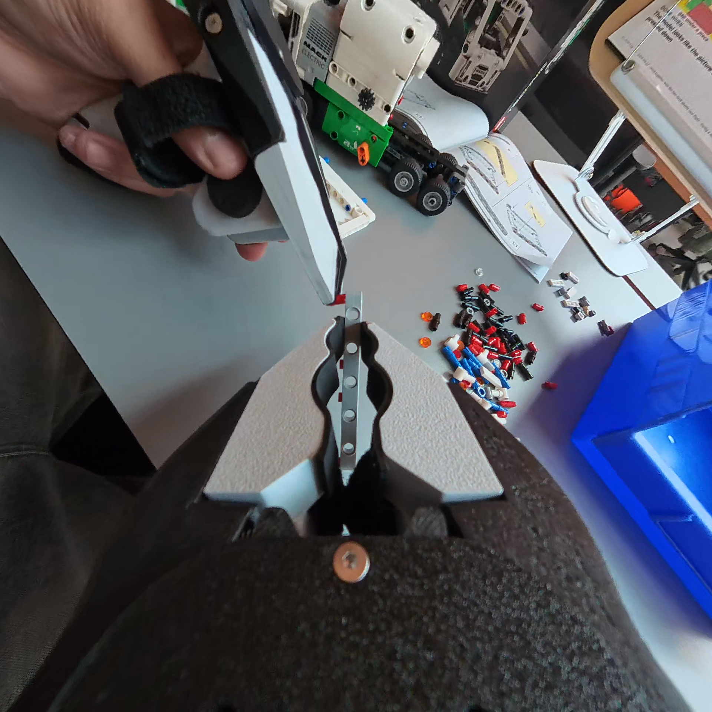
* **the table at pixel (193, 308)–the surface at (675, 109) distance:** 0.537 metres
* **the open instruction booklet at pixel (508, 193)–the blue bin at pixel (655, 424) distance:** 0.310 metres
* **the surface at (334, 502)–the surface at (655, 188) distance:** 1.914 metres
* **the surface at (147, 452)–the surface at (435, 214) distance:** 0.293 metres
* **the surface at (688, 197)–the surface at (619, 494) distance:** 1.680 metres
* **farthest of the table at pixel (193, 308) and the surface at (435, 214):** the surface at (435, 214)
